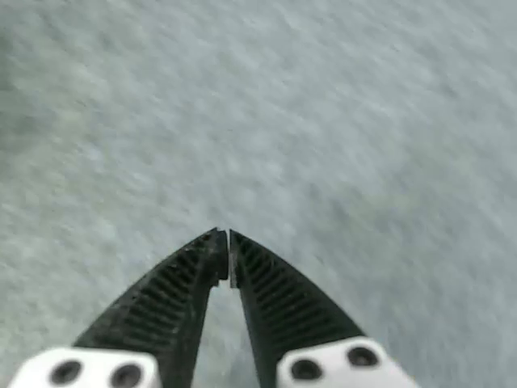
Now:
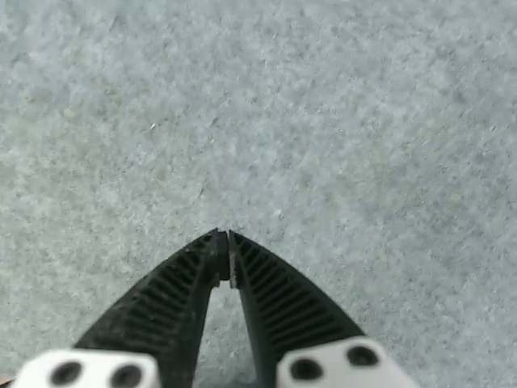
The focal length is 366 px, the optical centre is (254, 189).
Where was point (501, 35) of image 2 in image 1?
[474, 31]
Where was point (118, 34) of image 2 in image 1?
[107, 59]
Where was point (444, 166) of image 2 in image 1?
[446, 162]
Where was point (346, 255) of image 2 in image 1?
[365, 265]
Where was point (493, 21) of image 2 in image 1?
[464, 19]
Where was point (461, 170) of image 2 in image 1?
[462, 163]
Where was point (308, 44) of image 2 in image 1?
[297, 54]
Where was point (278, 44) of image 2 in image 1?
[267, 56]
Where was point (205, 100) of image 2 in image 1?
[201, 117]
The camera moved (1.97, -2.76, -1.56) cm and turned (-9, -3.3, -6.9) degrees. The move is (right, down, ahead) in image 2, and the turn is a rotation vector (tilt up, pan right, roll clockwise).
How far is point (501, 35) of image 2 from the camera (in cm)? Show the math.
Same point in image 1: (474, 31)
Lens distortion: small
Without the rotation = (474, 31) rotated by (9, 3.3, 6.9) degrees = (547, -17)
Disparity in y = -17 - 35 = -52 px
Pixels from centre = -17 - 189 = -206 px
Depth = (focal length · move down - pixels from centre · move ahead) / disparity = (366 · (-2.76) - (-206) · (-1.56)) / (-52) = (-1010.16 - 321.36) / (-52) = -1331.52 / (-52) = 25.6 cm
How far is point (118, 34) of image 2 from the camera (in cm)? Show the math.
Same point in image 1: (107, 59)
Lens distortion: small
Without the rotation = (107, 59) rotated by (9, 3.3, 6.9) degrees = (142, -23)
Disparity in y = -23 - 34 = -57 px
Pixels from centre = -23 - 189 = -212 px
Depth = (focal length · move down - pixels from centre · move ahead) / disparity = (366 · (-2.76) - (-212) · (-1.56)) / (-57) = (-1010.16 - 330.72) / (-57) = -1340.88 / (-57) = 23.5 cm
